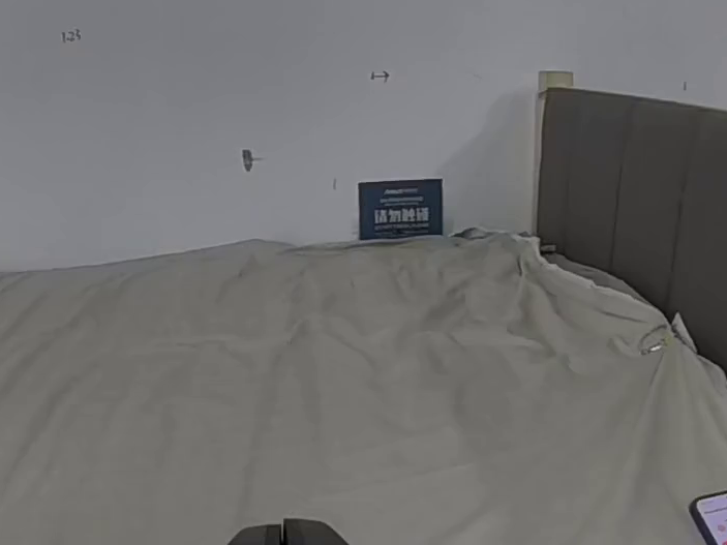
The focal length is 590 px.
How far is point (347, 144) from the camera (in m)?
1.160
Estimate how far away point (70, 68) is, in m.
1.084
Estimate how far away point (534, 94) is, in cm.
113.3
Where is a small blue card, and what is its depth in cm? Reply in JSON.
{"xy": [398, 208], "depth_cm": 120.5}
